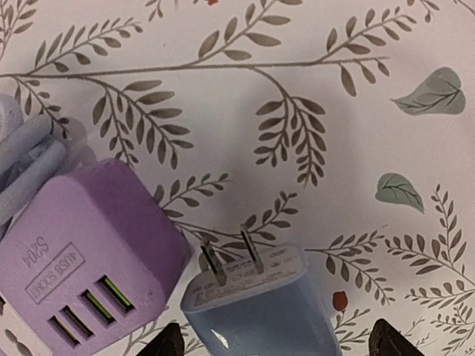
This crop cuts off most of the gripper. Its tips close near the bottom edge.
Question: Is the purple power strip rightward of where the gripper currently is?
A: Yes
B: No
Answer: B

Question: what is distance of the purple power strip to the camera
A: 9.6 centimetres
B: 4.9 centimetres
C: 3.5 centimetres
D: 6.8 centimetres
Answer: D

